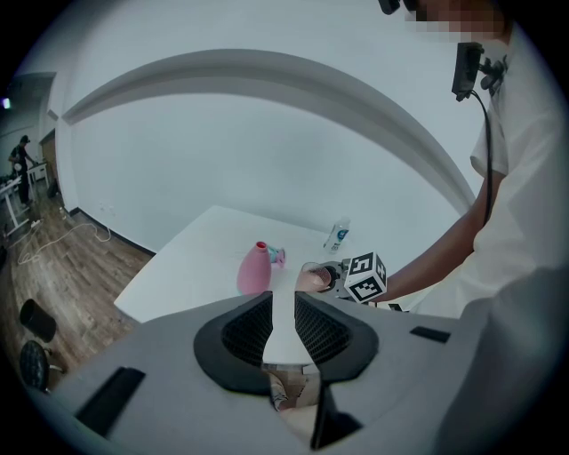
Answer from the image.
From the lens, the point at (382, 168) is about 61.0 cm away.
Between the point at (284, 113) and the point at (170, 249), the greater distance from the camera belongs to the point at (284, 113).
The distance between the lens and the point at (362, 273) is 22.4 cm.
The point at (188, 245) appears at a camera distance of 39.1 cm.
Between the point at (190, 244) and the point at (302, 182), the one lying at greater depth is the point at (302, 182).
